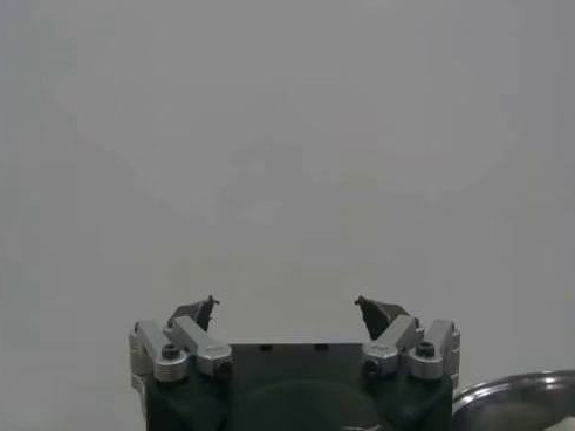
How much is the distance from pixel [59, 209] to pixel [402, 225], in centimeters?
52.3 centimeters

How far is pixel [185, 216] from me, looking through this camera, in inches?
22.6 inches

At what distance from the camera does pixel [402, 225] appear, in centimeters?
60.5 centimeters

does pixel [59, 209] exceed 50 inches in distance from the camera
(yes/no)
No

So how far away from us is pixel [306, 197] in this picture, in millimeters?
588 millimeters

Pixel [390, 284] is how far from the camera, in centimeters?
60.6 centimeters

